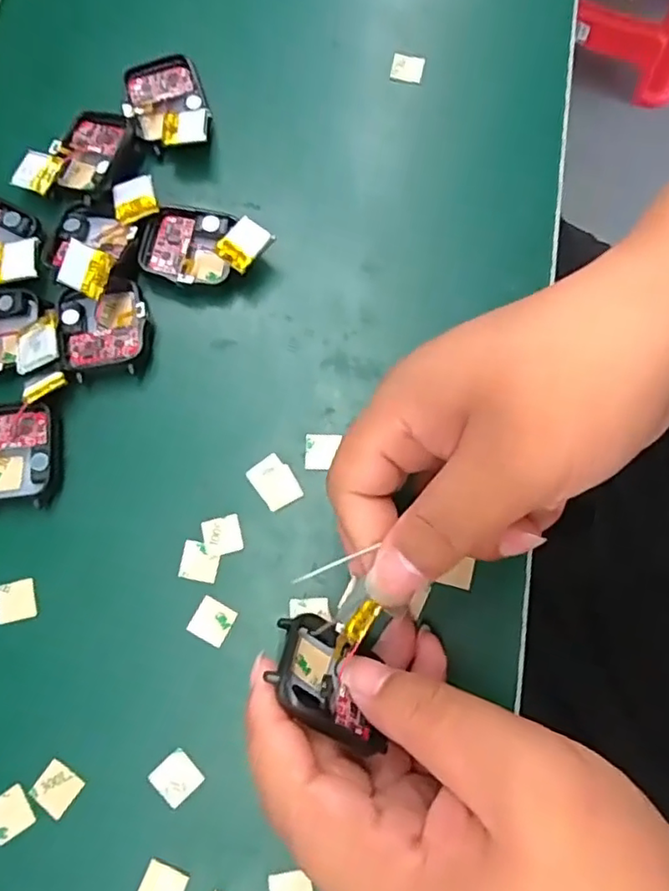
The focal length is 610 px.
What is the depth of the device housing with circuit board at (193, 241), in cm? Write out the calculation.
Edge pixels: (138, 263), (229, 263)
Actual size ≈ 4.1 cm
Size in the image = 229 − 138 = 91 px
Depth = focal length × actual size / size in the image = 610 × 4.1 / 91 = 27.5 cm
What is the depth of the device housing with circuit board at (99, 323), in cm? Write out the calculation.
Edge pixels: (131, 281), (132, 374)
Actual size ≈ 4.0 cm
Size in the image = √((132 − 131)² + (374 − 281)²) = 93 px
Depth = focal length × actual size / size in the image = 610 × 4.0 / 93 = 26.2 cm
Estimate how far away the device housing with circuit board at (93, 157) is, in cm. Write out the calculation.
Edge pixels: (89, 111), (89, 193)
Actual size ≈ 3.9 cm
Size in the image = 193 − 111 = 82 px
Depth = focal length × actual size / size in the image = 610 × 3.9 / 82 = 29.0 cm
